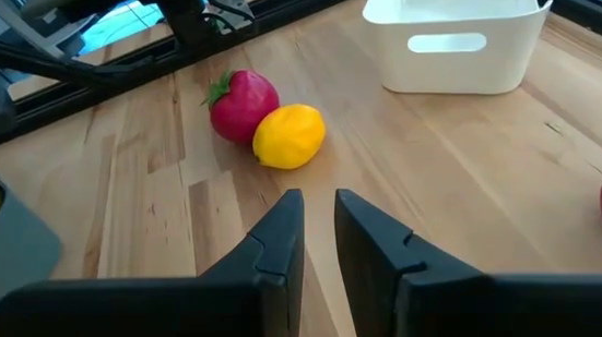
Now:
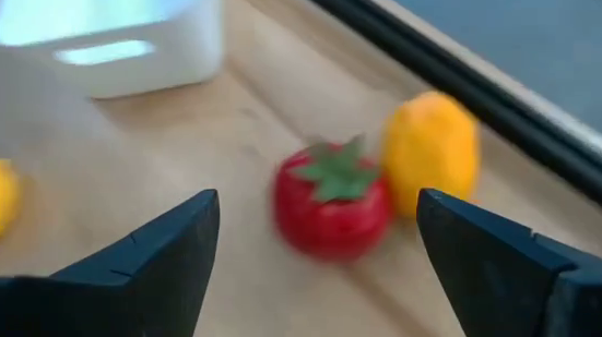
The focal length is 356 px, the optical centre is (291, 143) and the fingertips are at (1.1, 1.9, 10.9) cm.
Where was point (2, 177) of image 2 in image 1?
[321, 121]
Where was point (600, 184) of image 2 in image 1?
out of view
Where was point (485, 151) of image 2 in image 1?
out of view
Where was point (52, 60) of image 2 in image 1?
[397, 42]
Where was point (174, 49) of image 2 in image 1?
[502, 51]
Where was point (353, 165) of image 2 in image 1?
out of view
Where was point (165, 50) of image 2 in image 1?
[496, 49]
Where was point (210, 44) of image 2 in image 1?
[526, 59]
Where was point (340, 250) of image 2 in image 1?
out of view
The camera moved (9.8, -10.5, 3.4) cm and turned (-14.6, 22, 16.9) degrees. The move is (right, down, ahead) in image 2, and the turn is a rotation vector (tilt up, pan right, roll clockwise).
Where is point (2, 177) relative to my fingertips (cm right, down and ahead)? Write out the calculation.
Match in image 1: (321, 121)
Lens distortion: small
With the camera's turn undone = (321, 121) rotated by (14.6, -22, -16.9) degrees = (157, 36)
Shift in x = 157 − 2 = 155 px
Pixels from centre = 157 − 291 = -134 px
Depth = (focal length × move right − pixels from centre × move ahead) / shift = (356 × 9.8 − (-134) × 3.4) / 155 = (3488.8 − (-455.6)) / 155 = 3944.4 / 155 = 25.4 cm
Right of the camera ≈ -20.9 cm
Down from the camera ≈ 2.5 cm
Offset = (right, down, depth) − fingertips = (-20.9, 2.5, 25.4) − (1.1, 1.9, 10.9) = (-22.0, 0.6, 14.5) cm
If I closed now, would that point be between the fingertips? no
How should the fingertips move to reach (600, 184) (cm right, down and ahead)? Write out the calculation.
Match in image 1: out of view, so can't triangulate
Depth by eye ≈ 20.8 cm
Right of the camera ≈ 18.3 cm
Down from the camera ≈ 2.5 cm
Offset = (right, down, depth) − fingertips = (18.3, 2.5, 20.8) − (1.1, 1.9, 10.9) = (17.2, 0.6, 9.9) cm
If I closed now, would that point be between the fingertips? no
